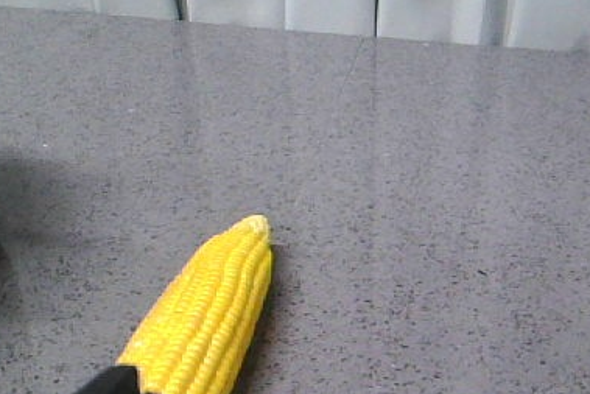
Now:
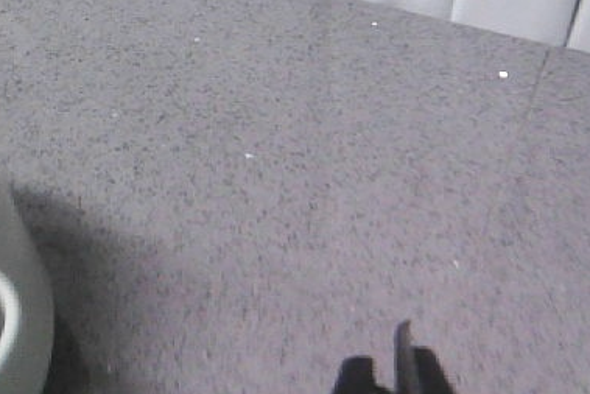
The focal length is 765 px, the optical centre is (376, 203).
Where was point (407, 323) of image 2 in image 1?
[270, 182]
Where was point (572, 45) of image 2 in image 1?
[380, 34]
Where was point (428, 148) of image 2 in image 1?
[276, 95]
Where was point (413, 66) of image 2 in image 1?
[258, 54]
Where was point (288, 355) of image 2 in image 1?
[179, 209]
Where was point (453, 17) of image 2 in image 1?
[287, 27]
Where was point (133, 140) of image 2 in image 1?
[33, 110]
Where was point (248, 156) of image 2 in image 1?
[131, 110]
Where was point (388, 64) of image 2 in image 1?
[238, 55]
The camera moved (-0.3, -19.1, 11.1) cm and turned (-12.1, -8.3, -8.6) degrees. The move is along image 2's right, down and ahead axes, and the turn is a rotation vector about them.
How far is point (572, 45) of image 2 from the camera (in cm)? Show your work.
In image 1: (380, 34)
Lens distortion: small
Without the rotation = (380, 34) rotated by (12.1, 8.3, 8.6) degrees = (537, -139)
Parallax in y = -139 - 45 = -184 px
Pixels from centre = -139 - 203 = -342 px
Depth = (focal length * move down - pixels from centre * move ahead) / parallax = (765 * (-19.1) - (-342) * 11.1) / (-184) = (-14611.5 - (-3796.2)) / (-184) = -10815.3 / (-184) = 58.8 cm
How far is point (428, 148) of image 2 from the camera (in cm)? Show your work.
In image 1: (276, 95)
Lens distortion: small
Without the rotation = (276, 95) rotated by (12.1, 8.3, 8.6) degrees = (416, -82)
Parallax in y = -82 - 148 = -230 px
Pixels from centre = -82 - 203 = -285 px
Depth = (focal length * move down - pixels from centre * move ahead) / parallax = (765 * (-19.1) - (-285) * 11.1) / (-230) = (-14611.5 - (-3163.5)) / (-230) = -11448 / (-230) = 49.8 cm
